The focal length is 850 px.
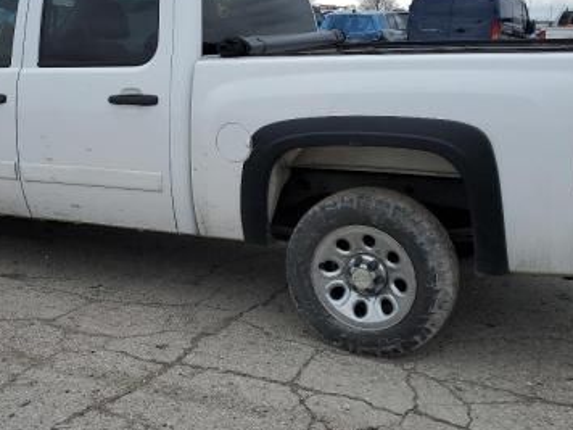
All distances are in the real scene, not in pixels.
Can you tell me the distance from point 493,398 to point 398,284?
626mm

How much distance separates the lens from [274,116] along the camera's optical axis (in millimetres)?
3890

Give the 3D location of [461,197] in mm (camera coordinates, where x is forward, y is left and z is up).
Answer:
(4091, -821, 87)

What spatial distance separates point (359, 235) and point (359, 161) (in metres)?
0.37

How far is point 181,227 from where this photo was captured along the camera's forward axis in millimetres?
4310

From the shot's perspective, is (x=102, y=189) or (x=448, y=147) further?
(x=102, y=189)

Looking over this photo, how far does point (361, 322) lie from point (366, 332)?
0.05m

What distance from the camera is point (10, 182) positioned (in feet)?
15.4

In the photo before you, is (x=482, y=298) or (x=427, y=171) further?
(x=482, y=298)

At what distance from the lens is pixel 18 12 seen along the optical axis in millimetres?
4601

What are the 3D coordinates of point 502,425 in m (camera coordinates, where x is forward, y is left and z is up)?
(3.45, -0.84, -0.82)

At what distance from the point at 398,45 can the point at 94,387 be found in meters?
2.56

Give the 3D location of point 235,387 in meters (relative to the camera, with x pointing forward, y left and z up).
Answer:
(3.71, 0.22, -0.74)

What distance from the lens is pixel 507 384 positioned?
151 inches

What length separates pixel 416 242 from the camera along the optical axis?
3.77 m

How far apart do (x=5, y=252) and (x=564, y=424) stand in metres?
3.69

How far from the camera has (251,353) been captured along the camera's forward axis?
4.07 m

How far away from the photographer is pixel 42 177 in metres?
4.57

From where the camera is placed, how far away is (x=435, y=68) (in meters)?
3.62

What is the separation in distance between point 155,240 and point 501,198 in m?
2.93

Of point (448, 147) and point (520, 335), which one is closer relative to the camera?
point (448, 147)
